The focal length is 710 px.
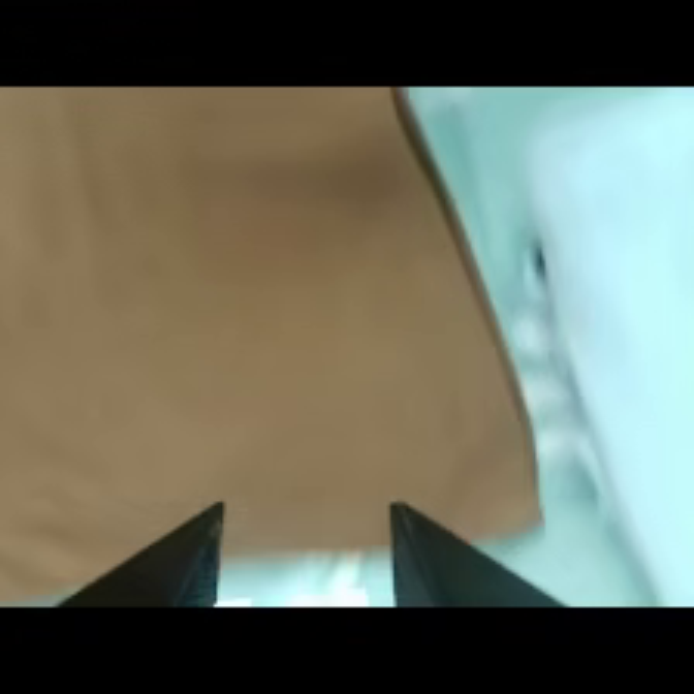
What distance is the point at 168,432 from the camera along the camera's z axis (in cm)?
33.1

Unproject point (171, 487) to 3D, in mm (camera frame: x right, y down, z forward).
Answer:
(-62, 49, 342)

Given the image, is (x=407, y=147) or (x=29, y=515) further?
(x=29, y=515)

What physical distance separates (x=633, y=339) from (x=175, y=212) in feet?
0.583

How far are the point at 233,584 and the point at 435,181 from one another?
212mm

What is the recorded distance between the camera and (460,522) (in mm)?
281

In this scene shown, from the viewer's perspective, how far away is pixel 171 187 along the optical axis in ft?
0.934

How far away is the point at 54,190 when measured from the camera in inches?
12.21

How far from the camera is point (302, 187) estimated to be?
26.2 cm

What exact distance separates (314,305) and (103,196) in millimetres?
104

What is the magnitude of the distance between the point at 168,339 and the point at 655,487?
0.200 metres

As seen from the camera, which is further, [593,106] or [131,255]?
[131,255]

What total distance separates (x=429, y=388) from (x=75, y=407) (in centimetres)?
18.0

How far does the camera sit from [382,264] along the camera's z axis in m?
0.259

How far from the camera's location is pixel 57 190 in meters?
0.310

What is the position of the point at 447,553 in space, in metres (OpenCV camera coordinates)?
(0.032, 0.037, 0.157)

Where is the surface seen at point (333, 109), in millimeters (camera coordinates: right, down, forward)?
(11, -96, 247)

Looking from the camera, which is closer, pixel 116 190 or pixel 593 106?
pixel 593 106

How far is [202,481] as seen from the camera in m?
0.332

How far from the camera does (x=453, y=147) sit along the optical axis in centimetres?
23.4

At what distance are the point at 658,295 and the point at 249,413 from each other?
0.164 m
